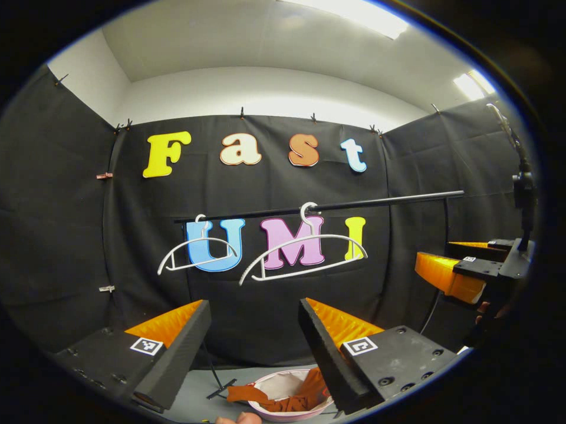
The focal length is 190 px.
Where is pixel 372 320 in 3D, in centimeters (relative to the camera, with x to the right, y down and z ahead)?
(74.2, 93.8, 111.6)

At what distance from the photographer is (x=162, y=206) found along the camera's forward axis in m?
0.86

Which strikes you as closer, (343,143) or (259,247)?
(259,247)

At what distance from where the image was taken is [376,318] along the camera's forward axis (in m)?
1.10

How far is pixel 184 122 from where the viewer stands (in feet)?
3.12

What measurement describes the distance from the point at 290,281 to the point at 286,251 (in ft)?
0.64

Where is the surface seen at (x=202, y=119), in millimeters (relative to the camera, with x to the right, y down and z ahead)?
(-489, -677, 989)

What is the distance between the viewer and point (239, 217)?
560mm

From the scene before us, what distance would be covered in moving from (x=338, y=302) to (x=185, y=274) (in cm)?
92.2

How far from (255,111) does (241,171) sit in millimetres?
575

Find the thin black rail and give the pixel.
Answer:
[379,202]

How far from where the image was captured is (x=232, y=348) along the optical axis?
83.1 centimetres

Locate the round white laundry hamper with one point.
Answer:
[272,386]

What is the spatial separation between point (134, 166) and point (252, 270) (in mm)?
969

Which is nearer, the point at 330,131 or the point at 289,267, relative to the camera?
the point at 289,267

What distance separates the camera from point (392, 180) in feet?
3.92

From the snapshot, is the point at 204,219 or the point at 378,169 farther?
the point at 378,169

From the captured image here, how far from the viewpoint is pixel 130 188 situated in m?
0.81

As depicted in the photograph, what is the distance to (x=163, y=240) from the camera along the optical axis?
2.756 ft
